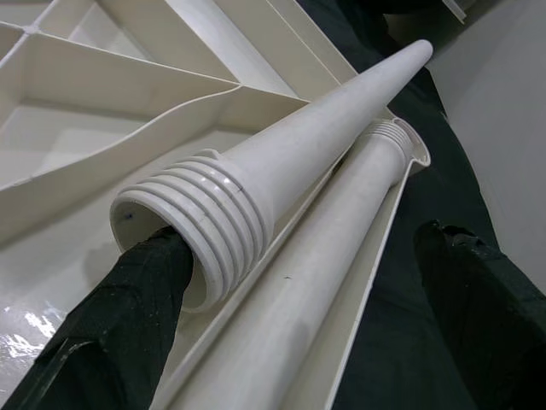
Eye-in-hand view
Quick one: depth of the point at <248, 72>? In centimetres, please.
25.0 cm.

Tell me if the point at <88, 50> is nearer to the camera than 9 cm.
No.

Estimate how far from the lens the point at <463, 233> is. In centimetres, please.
8.6 cm.

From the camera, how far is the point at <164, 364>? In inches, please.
3.2 in.

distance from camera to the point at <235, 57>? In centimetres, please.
25.0 cm.

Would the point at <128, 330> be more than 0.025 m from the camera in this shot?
Yes.

